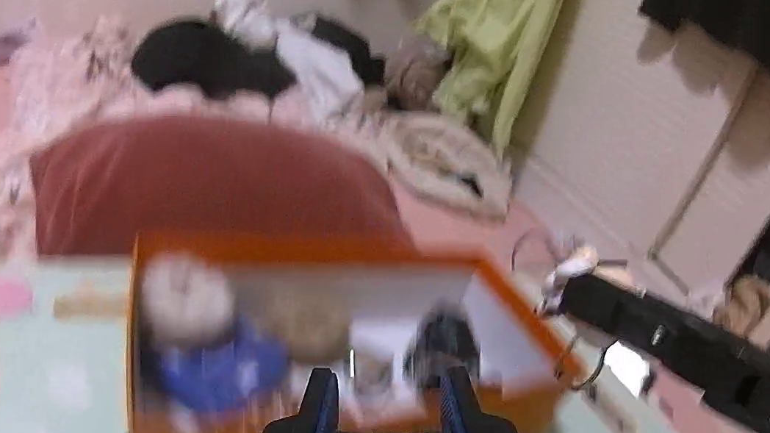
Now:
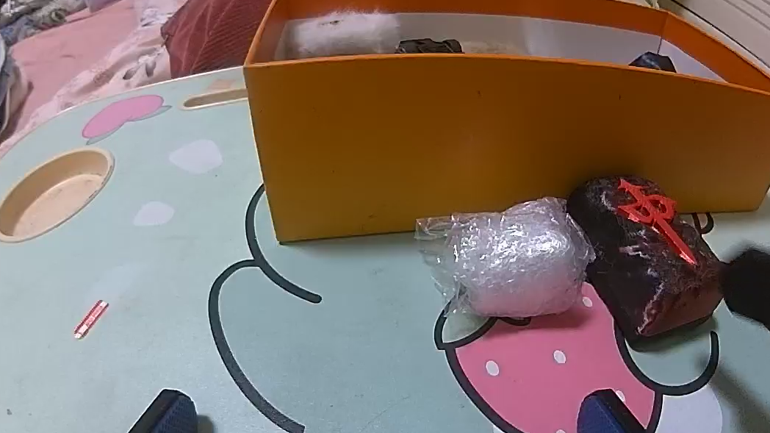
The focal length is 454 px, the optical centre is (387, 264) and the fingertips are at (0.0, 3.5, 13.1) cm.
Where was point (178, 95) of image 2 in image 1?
[45, 293]
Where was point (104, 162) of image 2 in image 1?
out of view
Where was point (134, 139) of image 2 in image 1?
[13, 344]
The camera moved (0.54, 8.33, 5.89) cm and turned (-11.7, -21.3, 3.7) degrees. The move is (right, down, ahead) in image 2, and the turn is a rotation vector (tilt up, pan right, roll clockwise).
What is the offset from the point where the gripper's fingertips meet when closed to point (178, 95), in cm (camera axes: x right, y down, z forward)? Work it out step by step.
In image 1: (45, 293)
Lens distortion: too large to triangulate
Depth ≈ 25.7 cm
Right of the camera ≈ -13.6 cm
Down from the camera ≈ -10.9 cm
From the fingertips = (right, down, depth) − fingertips = (-13.6, -10.9, 25.7) − (0.0, 3.5, 13.1) = (-13.6, -14.4, 12.6) cm
Would closing now pinch that exact spot? no
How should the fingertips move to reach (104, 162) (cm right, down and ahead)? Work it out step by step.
In image 1: out of view, so can't triangulate
Depth ≈ 20.9 cm
Right of the camera ≈ -15.5 cm
Down from the camera ≈ -5.6 cm
From the fingertips = (right, down, depth) − fingertips = (-15.5, -5.6, 20.9) − (0.0, 3.5, 13.1) = (-15.5, -9.1, 7.8) cm
Would closing now pinch that exact spot? no
